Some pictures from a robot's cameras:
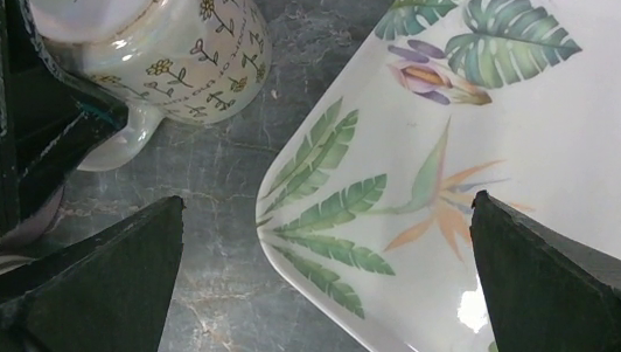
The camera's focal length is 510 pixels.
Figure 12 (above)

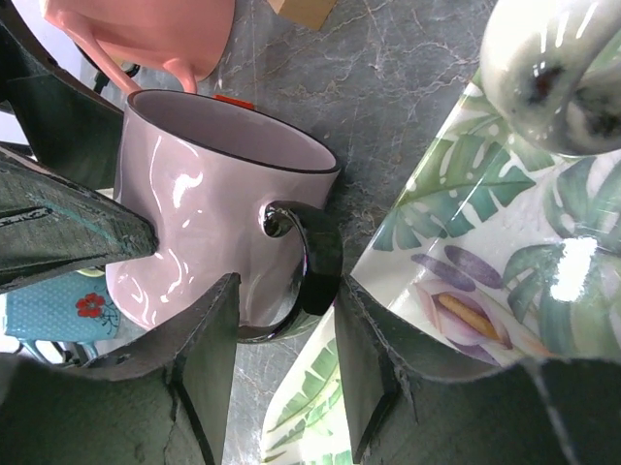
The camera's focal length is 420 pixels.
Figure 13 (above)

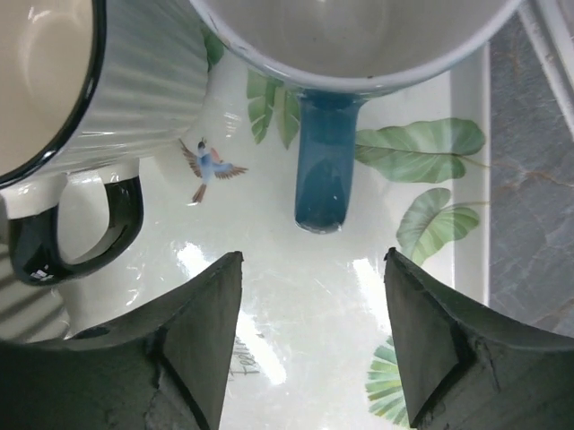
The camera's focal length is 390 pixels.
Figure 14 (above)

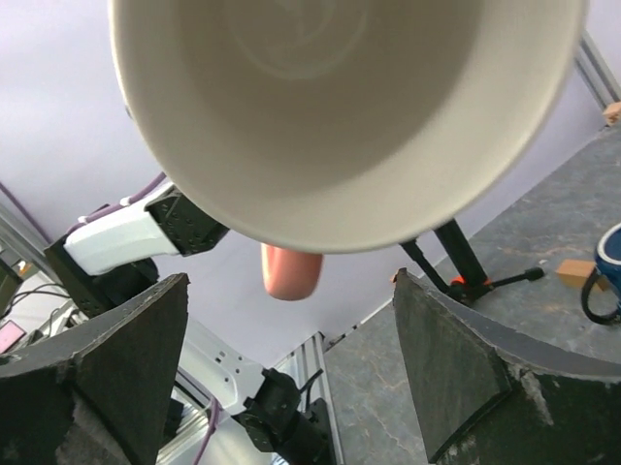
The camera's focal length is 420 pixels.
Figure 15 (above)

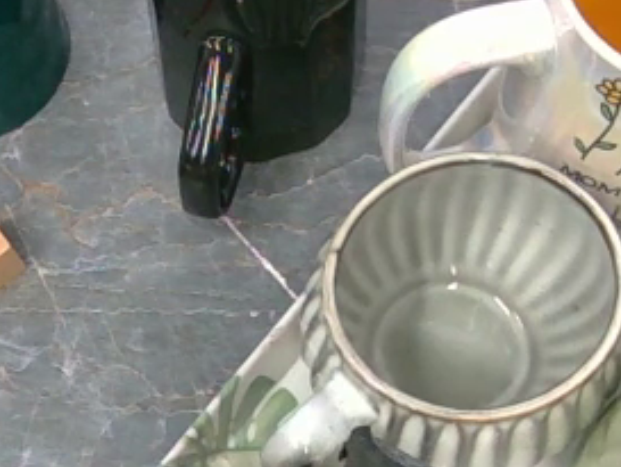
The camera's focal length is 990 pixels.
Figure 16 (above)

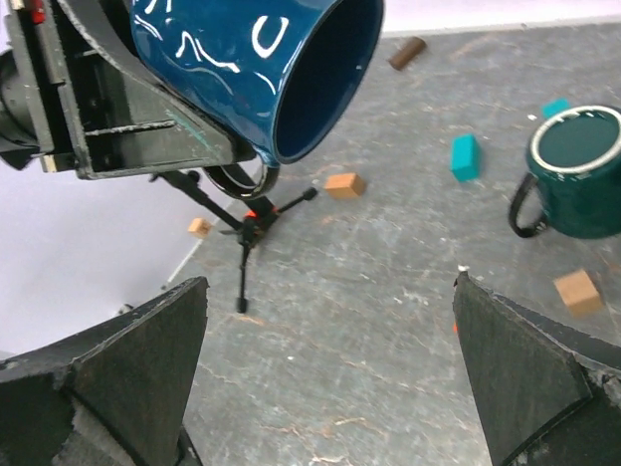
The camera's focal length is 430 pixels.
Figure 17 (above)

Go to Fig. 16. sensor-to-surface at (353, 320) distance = 13 inches
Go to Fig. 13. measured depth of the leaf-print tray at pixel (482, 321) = 5 inches
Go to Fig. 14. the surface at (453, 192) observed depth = 7 inches
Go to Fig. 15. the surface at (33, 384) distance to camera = 2 inches
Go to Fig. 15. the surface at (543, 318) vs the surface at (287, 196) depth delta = 17 inches
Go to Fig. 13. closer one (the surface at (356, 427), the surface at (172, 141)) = the surface at (356, 427)
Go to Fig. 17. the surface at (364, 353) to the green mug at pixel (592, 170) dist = 11 inches
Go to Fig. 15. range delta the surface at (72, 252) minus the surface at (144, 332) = 14 inches
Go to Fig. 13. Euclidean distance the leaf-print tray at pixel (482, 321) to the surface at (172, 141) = 4 inches
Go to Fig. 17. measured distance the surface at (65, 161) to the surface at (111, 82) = 2 inches
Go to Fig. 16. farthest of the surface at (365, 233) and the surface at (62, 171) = the surface at (62, 171)
